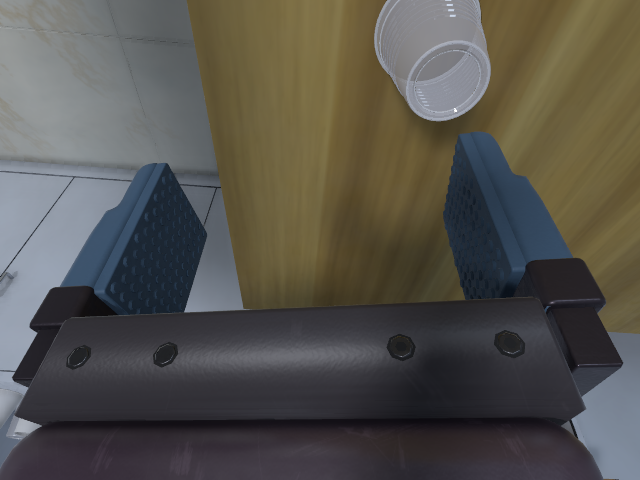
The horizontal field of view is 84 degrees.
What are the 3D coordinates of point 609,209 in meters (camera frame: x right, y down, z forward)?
(0.297, -0.031, 0.367)

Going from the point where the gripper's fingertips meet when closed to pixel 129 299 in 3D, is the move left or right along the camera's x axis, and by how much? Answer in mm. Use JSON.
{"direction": "left", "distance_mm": 50}

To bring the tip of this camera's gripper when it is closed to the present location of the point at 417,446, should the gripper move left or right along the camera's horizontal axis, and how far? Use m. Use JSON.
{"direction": "right", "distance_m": 0.016}

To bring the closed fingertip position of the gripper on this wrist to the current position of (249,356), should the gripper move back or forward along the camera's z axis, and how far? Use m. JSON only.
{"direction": "back", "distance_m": 0.066}

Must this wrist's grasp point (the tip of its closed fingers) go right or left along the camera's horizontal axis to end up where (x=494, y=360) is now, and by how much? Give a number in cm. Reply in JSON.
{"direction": "right", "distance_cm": 3.1}

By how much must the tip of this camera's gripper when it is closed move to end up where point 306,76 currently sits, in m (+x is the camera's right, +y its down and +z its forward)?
(-0.008, -0.107, 0.143)

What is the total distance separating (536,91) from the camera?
27.6 cm

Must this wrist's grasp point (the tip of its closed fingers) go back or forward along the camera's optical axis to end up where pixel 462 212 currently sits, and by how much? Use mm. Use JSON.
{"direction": "back", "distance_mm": 21}

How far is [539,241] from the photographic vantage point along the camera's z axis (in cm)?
7.9

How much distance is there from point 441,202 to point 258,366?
339 mm

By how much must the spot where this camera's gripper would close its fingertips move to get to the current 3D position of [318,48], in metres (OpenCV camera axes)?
(0.001, -0.120, 0.127)

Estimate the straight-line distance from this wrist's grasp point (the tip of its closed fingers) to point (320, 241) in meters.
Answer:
0.291

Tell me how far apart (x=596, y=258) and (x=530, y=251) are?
45.2 cm

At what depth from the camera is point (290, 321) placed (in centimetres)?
6.8

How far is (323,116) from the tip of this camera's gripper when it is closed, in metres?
0.188

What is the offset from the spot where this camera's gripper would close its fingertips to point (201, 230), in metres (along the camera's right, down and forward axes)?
(-0.046, 0.014, 0.014)

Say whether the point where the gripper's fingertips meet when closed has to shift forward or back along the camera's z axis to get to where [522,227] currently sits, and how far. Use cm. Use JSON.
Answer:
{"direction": "back", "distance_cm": 4.8}

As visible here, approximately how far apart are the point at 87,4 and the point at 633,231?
1.216 meters

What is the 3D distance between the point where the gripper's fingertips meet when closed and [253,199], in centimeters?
25.3

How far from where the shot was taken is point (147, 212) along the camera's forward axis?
108mm
